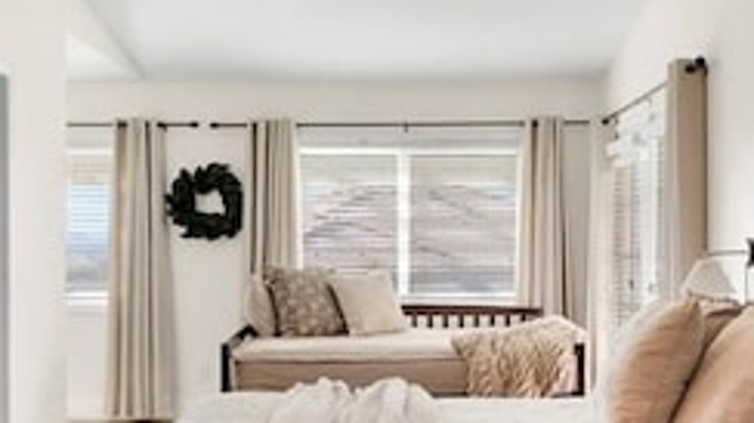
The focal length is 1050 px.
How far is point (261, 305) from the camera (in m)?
6.105
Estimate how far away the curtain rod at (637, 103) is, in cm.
588.7
